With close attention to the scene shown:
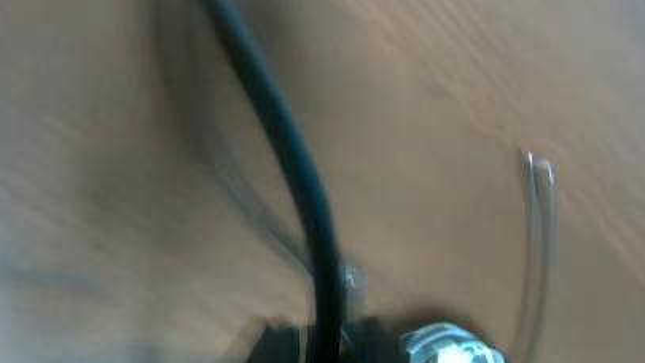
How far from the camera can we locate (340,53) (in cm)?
28.3

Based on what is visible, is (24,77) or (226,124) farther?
(226,124)

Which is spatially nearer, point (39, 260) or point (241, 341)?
point (39, 260)

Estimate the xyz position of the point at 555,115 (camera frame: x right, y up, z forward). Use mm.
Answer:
(170, 48, 375)

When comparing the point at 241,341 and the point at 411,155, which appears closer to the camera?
the point at 241,341

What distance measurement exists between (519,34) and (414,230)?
16.7cm

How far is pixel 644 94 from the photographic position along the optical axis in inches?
17.26

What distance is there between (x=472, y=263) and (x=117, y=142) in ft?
0.724

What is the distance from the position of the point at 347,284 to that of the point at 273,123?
9.4 centimetres

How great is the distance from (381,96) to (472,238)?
108 millimetres

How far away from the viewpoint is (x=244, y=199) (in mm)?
252

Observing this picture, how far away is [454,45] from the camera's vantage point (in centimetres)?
32.7

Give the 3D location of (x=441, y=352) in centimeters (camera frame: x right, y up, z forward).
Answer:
(6.6, -9.5, 29.4)

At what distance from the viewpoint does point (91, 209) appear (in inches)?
8.57

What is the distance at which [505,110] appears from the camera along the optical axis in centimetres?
34.8

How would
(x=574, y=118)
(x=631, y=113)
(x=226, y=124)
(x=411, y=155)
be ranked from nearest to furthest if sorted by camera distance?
(x=226, y=124) < (x=411, y=155) < (x=574, y=118) < (x=631, y=113)

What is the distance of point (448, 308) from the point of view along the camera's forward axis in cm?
31.5

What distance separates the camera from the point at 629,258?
415 mm

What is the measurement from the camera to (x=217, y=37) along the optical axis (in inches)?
9.74

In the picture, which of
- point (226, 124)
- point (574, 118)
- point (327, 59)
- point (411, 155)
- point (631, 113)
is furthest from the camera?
point (631, 113)

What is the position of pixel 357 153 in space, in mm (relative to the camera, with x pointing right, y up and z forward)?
(19, 16, 287)

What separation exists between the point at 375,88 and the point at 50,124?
16.7cm
